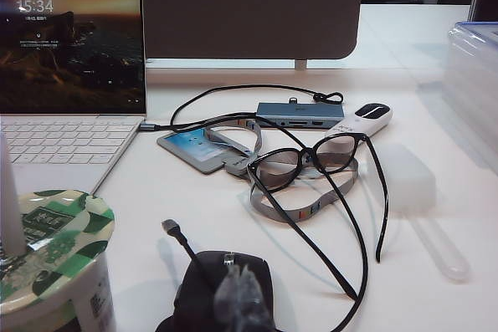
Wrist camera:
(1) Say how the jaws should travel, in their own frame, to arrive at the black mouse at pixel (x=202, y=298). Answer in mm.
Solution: left by 34, down by 119, forward by 76
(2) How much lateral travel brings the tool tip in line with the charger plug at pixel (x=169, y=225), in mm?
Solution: left by 72
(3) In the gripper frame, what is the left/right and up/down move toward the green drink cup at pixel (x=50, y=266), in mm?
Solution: left by 98, down by 68
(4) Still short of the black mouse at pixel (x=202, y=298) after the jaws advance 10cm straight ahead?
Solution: No.
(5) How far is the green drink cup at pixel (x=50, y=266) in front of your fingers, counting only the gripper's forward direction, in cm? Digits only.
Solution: 5.6
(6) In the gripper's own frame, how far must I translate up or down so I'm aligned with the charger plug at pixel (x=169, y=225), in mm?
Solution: down by 131
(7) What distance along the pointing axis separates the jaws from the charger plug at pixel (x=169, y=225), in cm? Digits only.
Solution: 14.5
